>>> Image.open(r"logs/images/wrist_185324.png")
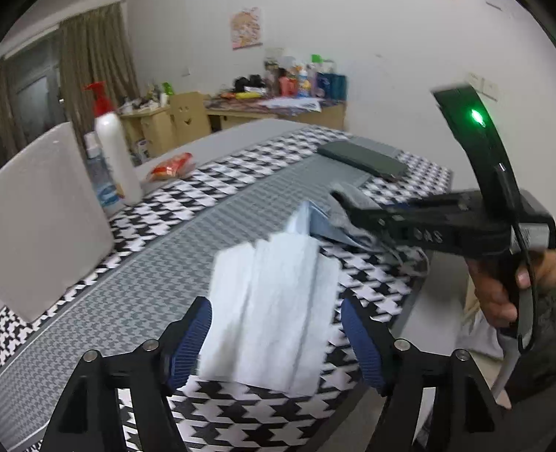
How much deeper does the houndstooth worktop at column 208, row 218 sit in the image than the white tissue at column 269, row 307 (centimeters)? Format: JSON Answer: {"estimate_cm": 10.9}
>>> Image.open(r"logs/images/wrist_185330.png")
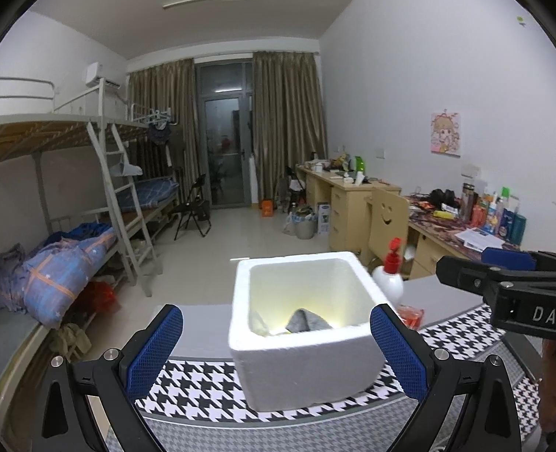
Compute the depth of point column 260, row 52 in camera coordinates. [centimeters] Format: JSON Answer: {"estimate_cm": 297.9}
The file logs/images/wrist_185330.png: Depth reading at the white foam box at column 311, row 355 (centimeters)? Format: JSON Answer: {"estimate_cm": 19.2}
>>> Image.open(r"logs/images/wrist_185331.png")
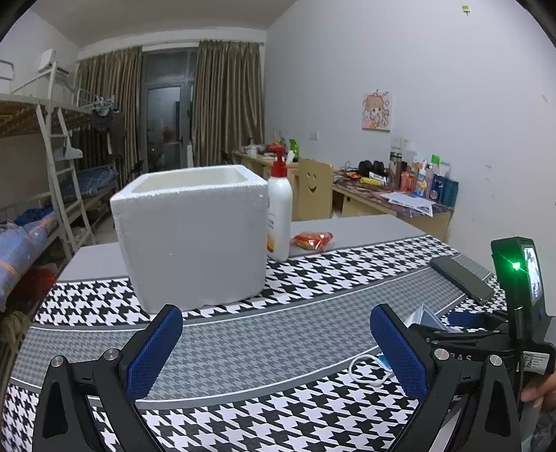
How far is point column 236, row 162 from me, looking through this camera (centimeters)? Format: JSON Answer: {"estimate_cm": 337.1}
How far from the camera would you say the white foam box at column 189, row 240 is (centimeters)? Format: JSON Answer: {"estimate_cm": 23.8}
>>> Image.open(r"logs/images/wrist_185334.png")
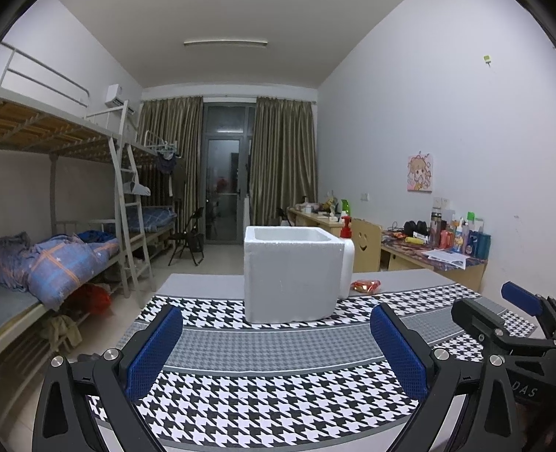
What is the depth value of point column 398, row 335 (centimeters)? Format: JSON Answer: {"estimate_cm": 7.9}
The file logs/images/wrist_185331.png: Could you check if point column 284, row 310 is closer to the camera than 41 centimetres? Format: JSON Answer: {"estimate": true}
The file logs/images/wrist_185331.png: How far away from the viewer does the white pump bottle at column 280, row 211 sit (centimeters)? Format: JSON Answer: {"estimate_cm": 37.4}
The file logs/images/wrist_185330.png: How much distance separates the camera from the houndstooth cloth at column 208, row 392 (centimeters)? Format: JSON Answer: {"estimate_cm": 26.8}
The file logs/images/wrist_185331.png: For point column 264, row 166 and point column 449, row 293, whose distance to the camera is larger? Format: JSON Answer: {"estimate": "point column 264, row 166"}
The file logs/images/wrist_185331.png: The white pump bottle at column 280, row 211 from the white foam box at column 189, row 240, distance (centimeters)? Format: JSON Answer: {"estimate_cm": 17.4}
